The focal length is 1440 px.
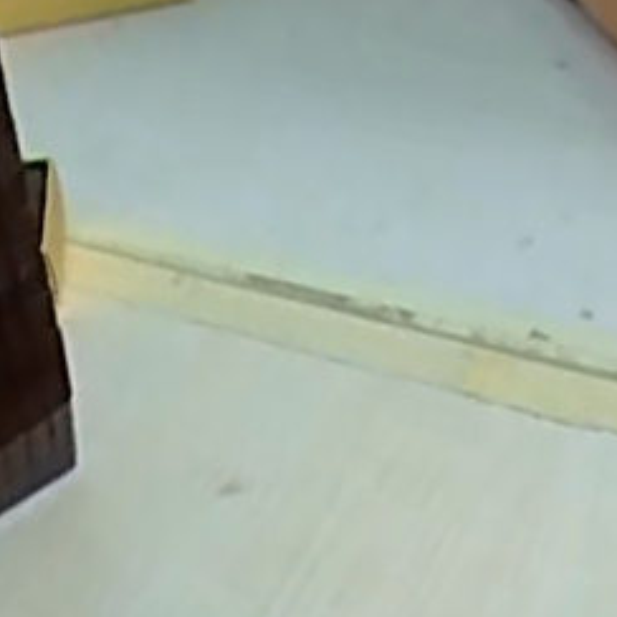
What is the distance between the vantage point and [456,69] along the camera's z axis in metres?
0.617

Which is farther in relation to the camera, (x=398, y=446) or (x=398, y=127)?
(x=398, y=127)

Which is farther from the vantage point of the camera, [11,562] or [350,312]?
[350,312]

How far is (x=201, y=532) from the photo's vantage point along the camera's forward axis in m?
0.408

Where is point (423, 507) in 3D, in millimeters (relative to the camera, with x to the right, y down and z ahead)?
(33, 57, 409)

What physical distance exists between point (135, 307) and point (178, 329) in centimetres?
2.0

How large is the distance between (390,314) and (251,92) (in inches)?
6.03

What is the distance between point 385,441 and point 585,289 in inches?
3.85

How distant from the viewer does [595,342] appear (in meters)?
0.459

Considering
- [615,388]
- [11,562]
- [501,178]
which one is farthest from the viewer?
[501,178]

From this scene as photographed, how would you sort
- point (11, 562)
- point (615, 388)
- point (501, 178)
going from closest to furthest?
point (11, 562) < point (615, 388) < point (501, 178)

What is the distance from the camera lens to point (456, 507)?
1.338 ft

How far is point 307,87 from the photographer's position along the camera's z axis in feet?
1.974

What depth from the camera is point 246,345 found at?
473 millimetres

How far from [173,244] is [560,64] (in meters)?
0.195

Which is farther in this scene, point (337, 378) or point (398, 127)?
point (398, 127)

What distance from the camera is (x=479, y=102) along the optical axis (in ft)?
1.934

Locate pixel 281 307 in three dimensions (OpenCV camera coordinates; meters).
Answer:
(-0.009, 0.000, 0.486)

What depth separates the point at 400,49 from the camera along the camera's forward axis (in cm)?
63.5

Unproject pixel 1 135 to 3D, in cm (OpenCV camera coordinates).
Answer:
(-7.6, -4.3, 35.4)

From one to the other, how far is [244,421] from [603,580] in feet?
0.400

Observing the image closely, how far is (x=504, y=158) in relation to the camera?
552 mm

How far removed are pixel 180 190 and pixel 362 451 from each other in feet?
0.567
